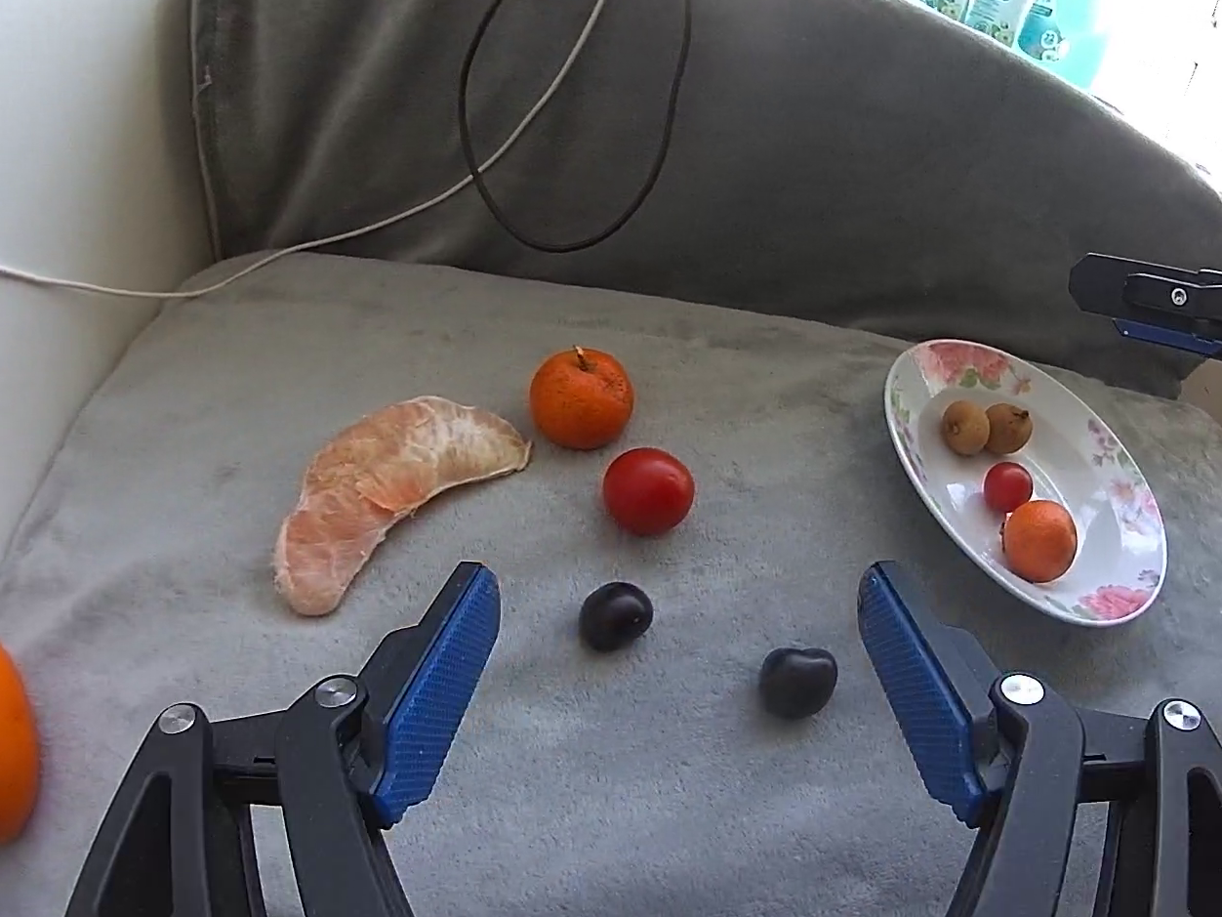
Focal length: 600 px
From the camera's point of view, which is nearer: the peeled citrus segment or the grey blanket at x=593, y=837?
grey blanket
Judging by the image, how wide do you think the whole mandarin is? (Unit: cm) Digits only.
4.1
open gripper how much for the red tomato? (Unit: cm) Digits only.
3.3
Compute the depth of the whole mandarin in camera coordinates. (Unit: cm) Digits only.
22.4
